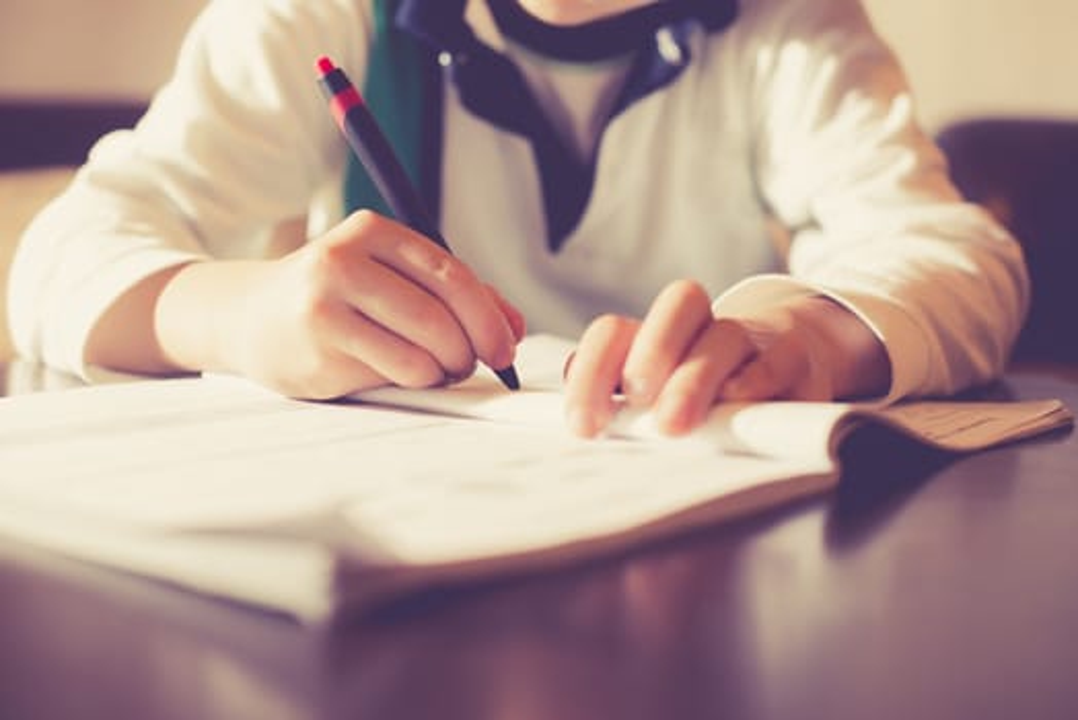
How far into the scene is the spot at column 844, row 317, counting from the camera (centimetres)? No need to be exact. Answer in JSON.
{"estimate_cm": 71}
Estimate the distance from the camera to the red pen at column 381, row 165. Answer in centimetres. No need to be exact. Answer in JSON.
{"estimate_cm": 68}
is the spot at column 871, row 605 behind the spot at column 830, row 342 depth-wise
Answer in JSON.
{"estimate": false}
What's the camera depth reading for the spot at column 677, row 439 (centimetres)? No need to be exact. Answer in JSON.
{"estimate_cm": 58}
Between the red pen at column 381, row 165 and the spot at column 844, row 317, what's the distance (centimetres)? No need to be exact. Answer in JSON.
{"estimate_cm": 18}
In the actual world, the spot at column 830, row 342 is how far from the spot at column 677, row 439 (centimetres)? No need to be exact. Answer in JSON.
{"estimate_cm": 13}
